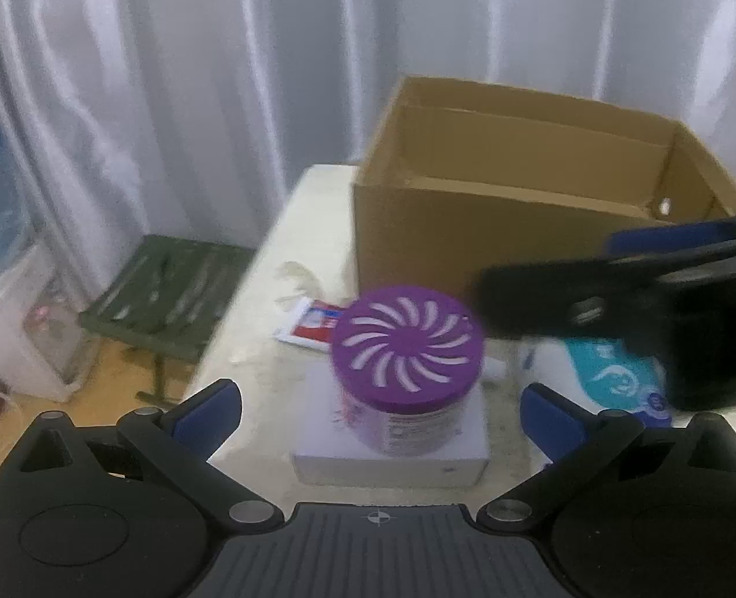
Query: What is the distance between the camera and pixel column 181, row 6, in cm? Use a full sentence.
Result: Pixel column 181, row 6 is at a depth of 44.7 cm.
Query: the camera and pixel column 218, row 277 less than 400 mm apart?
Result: No.
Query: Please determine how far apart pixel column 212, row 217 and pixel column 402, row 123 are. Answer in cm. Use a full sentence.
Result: In the real scene, pixel column 212, row 217 and pixel column 402, row 123 are separated by 42.2 cm, point to point.
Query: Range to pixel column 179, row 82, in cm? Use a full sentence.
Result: Looking through the camera, pixel column 179, row 82 is about 53.5 cm away.
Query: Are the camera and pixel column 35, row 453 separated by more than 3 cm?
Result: Yes.
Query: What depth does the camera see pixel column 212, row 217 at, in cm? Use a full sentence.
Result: In this image, the depth of pixel column 212, row 217 is roughly 71.2 cm.
